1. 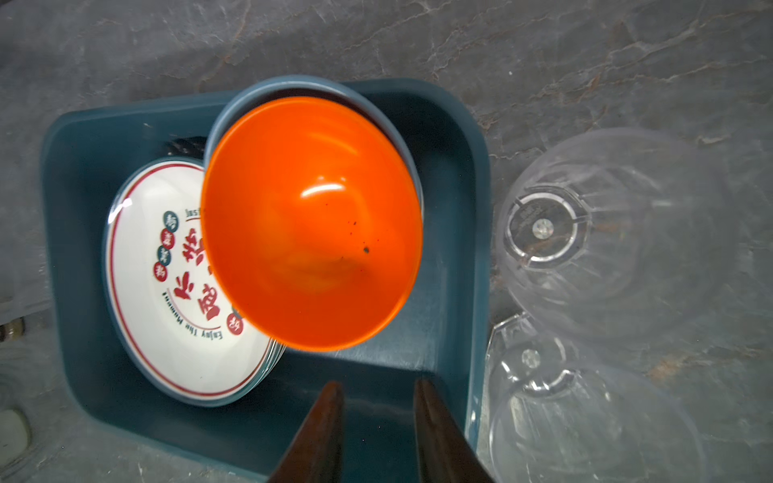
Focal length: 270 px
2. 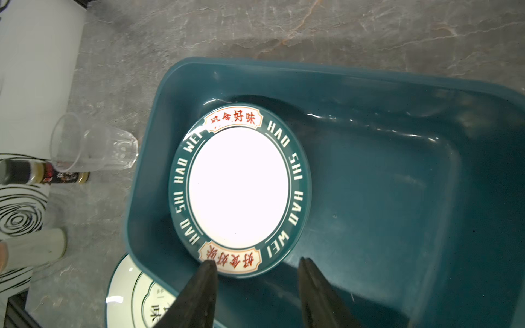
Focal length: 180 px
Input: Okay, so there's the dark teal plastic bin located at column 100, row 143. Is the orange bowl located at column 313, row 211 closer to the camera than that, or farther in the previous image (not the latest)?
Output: closer
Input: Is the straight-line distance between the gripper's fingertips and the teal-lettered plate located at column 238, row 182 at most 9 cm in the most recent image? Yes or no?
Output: no
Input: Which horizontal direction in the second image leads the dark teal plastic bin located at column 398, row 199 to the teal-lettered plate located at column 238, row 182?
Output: left
